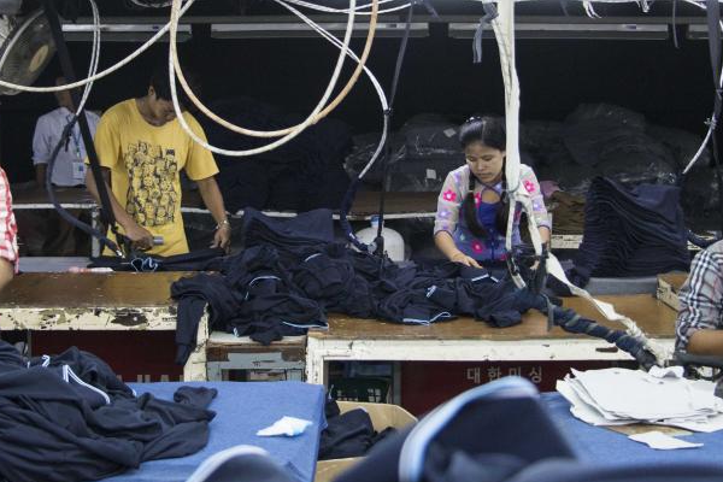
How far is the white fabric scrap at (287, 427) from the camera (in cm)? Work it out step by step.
Edge pixels: (258, 430), (308, 429)
Real size ≈ 11.7 cm
Size in the image = √((308 − 258)² + (430 − 429)²) = 50 px
Focal length ≈ 1060 px
Depth = focal length × real size / size in the image = 1060 × 11.7 / 50 = 248.0 cm
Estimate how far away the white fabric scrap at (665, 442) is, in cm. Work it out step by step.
Edge pixels: (629, 435), (697, 448)
Real size ≈ 16.0 cm
Size in the image = √((697 − 629)² + (448 − 435)²) = 69 px
Depth = focal length × real size / size in the image = 1060 × 16.0 / 69 = 245.8 cm
